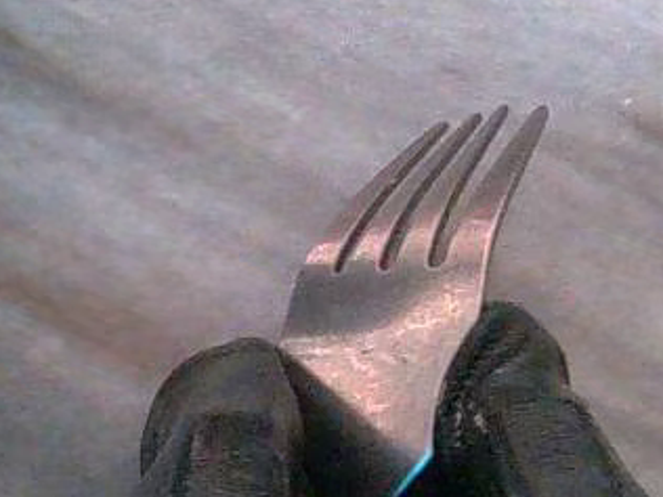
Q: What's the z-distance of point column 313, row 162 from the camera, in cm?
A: 12.3 cm
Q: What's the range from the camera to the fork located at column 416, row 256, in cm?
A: 11.3 cm
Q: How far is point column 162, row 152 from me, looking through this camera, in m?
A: 0.123 m
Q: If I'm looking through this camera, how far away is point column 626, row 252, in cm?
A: 11.7 cm
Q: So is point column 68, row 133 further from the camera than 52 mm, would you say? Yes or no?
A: yes
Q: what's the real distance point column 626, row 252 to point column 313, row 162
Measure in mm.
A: 45 mm
